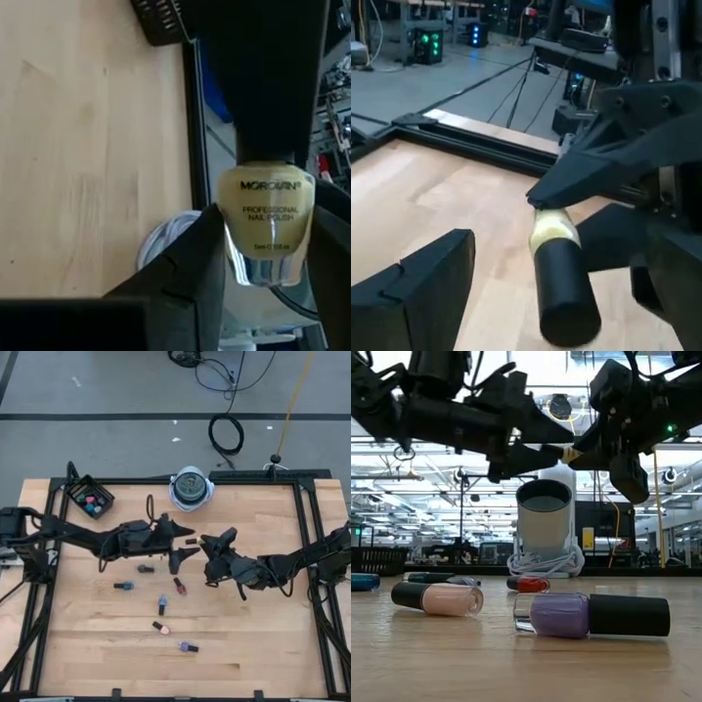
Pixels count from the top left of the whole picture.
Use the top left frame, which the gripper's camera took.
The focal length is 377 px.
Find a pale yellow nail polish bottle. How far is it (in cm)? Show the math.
Location: (266, 220)
Edges: (266, 162), (266, 286)
Span in pixels = 286 - 162 = 124 px
Actual span ≈ 3.3 cm
Distance = focal length · actual span / span in pixels = 377 · 3.3 / 124 = 10.0 cm
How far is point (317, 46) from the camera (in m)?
0.075
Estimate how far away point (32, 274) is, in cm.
23.1
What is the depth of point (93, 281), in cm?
27.9
